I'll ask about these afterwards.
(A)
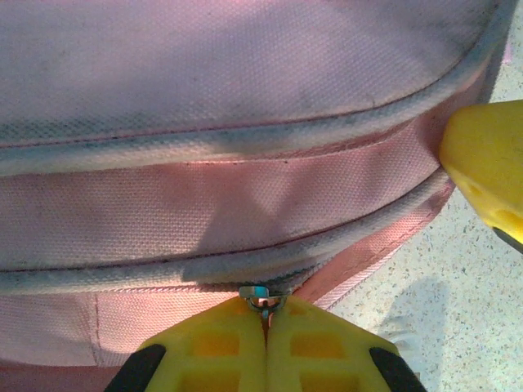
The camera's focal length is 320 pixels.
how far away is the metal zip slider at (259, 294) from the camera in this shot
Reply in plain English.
Depth: 7.5 centimeters.
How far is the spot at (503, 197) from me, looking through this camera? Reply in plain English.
Close to 7.7 centimeters.
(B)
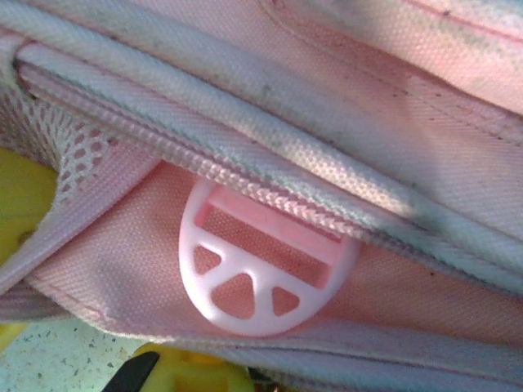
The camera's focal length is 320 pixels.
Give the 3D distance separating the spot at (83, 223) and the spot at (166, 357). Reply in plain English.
It's about 3.6 centimeters.
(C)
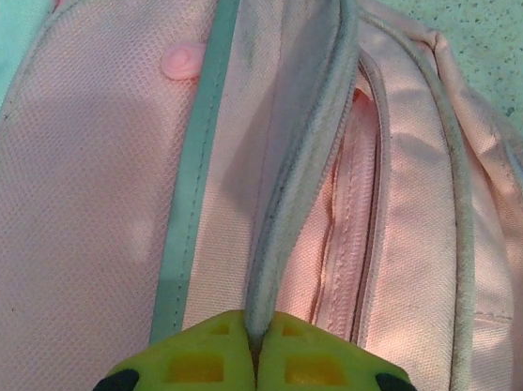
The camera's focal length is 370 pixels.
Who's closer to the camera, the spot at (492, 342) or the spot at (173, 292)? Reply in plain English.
Should be the spot at (173, 292).
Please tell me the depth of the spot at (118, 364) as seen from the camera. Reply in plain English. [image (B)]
It's about 12.8 centimeters away.
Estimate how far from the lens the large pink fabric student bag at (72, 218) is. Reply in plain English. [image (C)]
Somewhere near 11.8 centimeters.
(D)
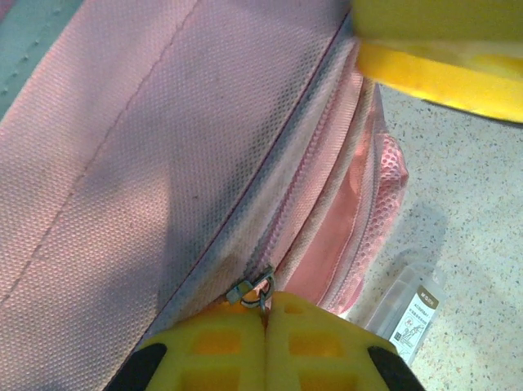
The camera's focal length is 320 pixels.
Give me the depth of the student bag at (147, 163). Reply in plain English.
I'd say 7.8 centimeters.
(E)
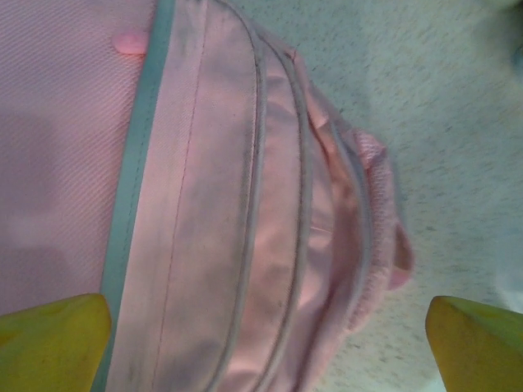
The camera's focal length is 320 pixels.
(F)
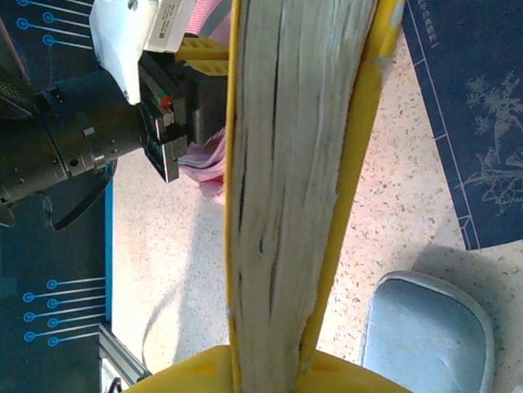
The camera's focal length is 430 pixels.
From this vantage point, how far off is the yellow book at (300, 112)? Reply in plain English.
Estimated at 5.5 centimeters.
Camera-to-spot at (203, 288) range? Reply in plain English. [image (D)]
7.8 centimeters, roughly.
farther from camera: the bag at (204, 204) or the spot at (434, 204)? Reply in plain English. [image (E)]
I think the spot at (434, 204).
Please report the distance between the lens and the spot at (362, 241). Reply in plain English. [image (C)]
Estimated at 12.3 centimeters.
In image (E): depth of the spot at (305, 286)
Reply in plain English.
It's roughly 17.3 centimeters from the lens.
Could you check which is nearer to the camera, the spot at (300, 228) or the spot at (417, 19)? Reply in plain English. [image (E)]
Closer: the spot at (300, 228)
